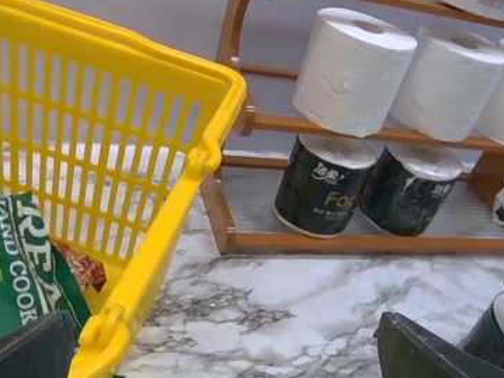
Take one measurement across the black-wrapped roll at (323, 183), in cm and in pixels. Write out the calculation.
Real size: about 9.6 cm
Opposite edges: (285, 170), (360, 197)
Size in pixels = sqrt((360 - 285)^2 + (197 - 170)^2) = 80 px
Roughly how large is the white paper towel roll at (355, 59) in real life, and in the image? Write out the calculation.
Real size: about 13.2 cm
Opposite edges: (327, 128), (372, 18)
Size in pixels = sqrt((372 - 327)^2 + (128 - 18)^2) = 119 px
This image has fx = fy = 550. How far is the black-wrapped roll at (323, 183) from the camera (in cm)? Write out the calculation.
Distance from the camera = focal length * real size / size in pixels = 550 * 9.6 / 80 = 66.0 cm
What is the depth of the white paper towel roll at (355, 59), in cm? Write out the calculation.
Distance from the camera = focal length * real size / size in pixels = 550 * 13.2 / 119 = 61.0 cm
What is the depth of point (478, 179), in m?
0.913
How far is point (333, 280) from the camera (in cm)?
67.0
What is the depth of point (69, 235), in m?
0.582
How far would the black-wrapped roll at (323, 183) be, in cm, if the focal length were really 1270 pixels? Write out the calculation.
Distance from the camera = focal length * real size / size in pixels = 1270 * 9.6 / 80 = 152.4 cm
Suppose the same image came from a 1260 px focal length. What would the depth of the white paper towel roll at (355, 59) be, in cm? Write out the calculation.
Distance from the camera = focal length * real size / size in pixels = 1260 * 13.2 / 119 = 139.8 cm
